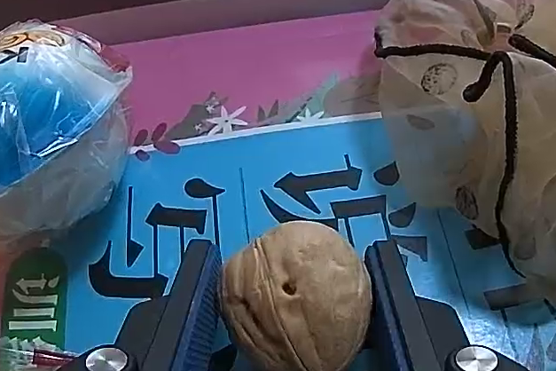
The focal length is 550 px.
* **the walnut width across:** 3.1 centimetres
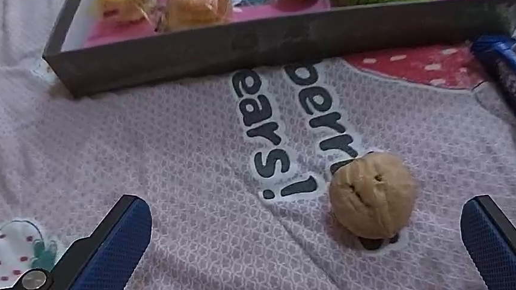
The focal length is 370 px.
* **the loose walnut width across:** 3.4 centimetres
